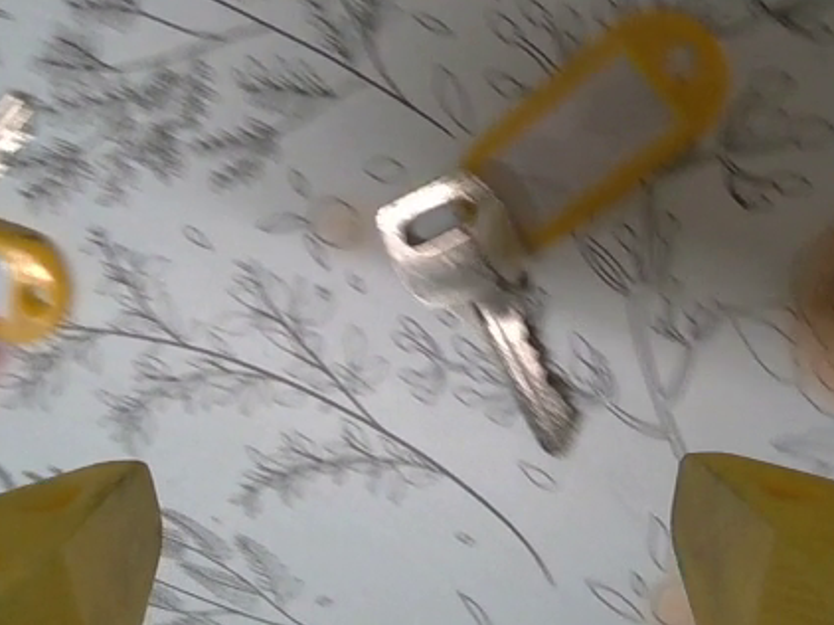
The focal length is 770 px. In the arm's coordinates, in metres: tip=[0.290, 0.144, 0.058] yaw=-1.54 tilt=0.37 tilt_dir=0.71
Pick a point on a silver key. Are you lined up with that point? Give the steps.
Silver key: at (451, 244)
Spot straight below the gripper: (475, 358)
Error right in the image ≈ -0.004 m
Error up in the image ≈ 0.020 m
Image right, in the arm's axes = (cos(yaw), sin(yaw)) = (cos(-1.54), sin(-1.54)) = (0.031, -1.000)
Image up, in the arm's axes = (-sin(yaw), cos(yaw)) = (1.000, 0.031)
Move = error right * image right + error up * image up = -0.004 * (0.031, -1.000) + 0.020 * (1.000, 0.031) = (0.020, 0.005) m
Target = tip + move = (0.290, 0.144) + (0.020, 0.005) = (0.310, 0.149) m
Length of the move = sqrt(0.020^2 + 0.005^2) = 0.021 m
Lined up (within 0.02 m)? 0.021 >= 0.02, so no
